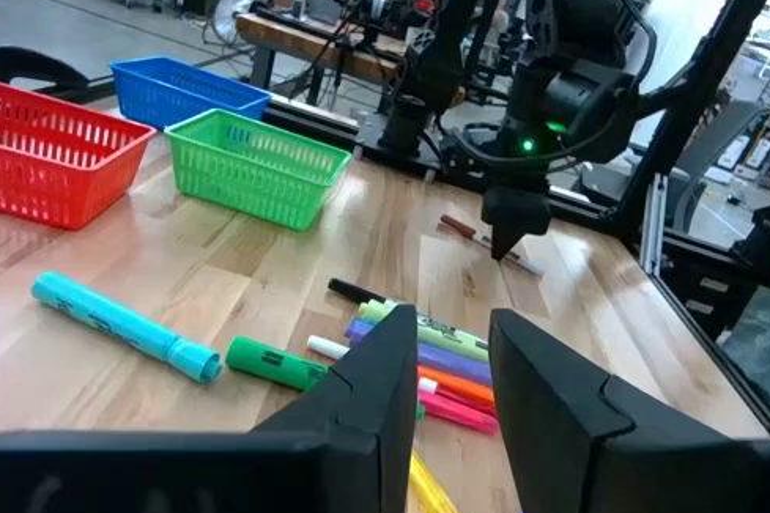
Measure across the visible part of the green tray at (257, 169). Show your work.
Real span ≈ 14.3 cm
Edges: (170, 140), (326, 191)
Span in the image = √((326 - 170)² + (191 - 140)²) = 164 px
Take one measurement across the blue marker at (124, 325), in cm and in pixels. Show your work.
Real span ≈ 12.4 cm
Edges: (35, 280), (218, 372)
Span in the image = √((218 - 35)² + (372 - 280)²) = 205 px
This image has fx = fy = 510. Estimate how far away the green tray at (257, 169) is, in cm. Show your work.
Depth = focal length · real span / span in the image = 510 · 14.3 / 164 = 44.5 cm
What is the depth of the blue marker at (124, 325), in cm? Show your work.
Depth = focal length · real span / span in the image = 510 · 12.4 / 205 = 30.8 cm
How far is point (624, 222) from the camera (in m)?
0.779
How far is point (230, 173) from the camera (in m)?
0.461
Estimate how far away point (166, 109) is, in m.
0.586
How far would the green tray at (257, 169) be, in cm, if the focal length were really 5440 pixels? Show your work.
Depth = focal length · real span / span in the image = 5440 · 14.3 / 164 = 474.3 cm
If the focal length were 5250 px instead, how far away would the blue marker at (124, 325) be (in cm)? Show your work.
Depth = focal length · real span / span in the image = 5250 · 12.4 / 205 = 317.6 cm
